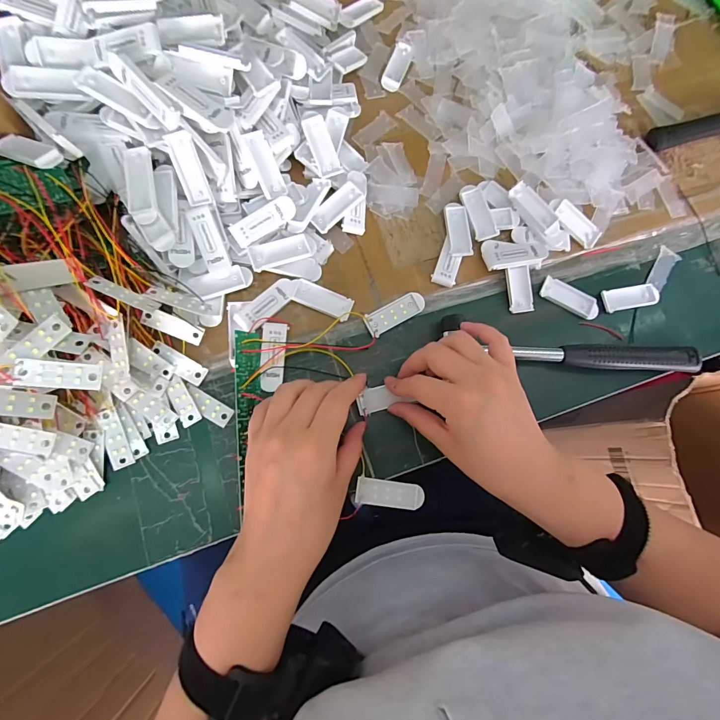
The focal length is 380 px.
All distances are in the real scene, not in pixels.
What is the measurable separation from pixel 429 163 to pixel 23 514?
17.70 inches

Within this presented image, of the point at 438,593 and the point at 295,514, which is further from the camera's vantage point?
the point at 438,593

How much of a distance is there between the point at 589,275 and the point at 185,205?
37.7 cm

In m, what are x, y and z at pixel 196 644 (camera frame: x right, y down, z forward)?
(-0.100, 0.174, 0.232)

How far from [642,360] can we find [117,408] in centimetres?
44.8

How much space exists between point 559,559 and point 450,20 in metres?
0.515

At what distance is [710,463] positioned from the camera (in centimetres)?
81.0

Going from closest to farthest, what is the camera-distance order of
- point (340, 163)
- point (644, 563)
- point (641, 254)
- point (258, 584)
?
point (258, 584) → point (644, 563) → point (340, 163) → point (641, 254)

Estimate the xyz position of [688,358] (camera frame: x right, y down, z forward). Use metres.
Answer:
(0.297, -0.001, 0.343)

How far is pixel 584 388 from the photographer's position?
41.1cm

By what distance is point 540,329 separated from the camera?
353mm

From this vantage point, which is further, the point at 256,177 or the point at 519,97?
the point at 519,97

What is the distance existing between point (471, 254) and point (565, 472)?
199 mm

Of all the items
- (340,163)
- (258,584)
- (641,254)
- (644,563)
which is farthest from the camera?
(641,254)

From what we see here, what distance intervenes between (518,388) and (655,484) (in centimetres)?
54.8

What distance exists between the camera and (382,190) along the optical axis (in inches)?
13.94

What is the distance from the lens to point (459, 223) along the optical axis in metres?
0.354

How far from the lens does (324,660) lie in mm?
252

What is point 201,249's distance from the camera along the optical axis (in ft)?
1.028

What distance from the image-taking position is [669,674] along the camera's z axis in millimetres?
172

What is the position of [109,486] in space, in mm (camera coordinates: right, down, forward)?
(-193, 98, 294)

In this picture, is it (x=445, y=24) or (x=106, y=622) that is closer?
(x=445, y=24)

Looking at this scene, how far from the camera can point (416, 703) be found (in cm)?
18.0
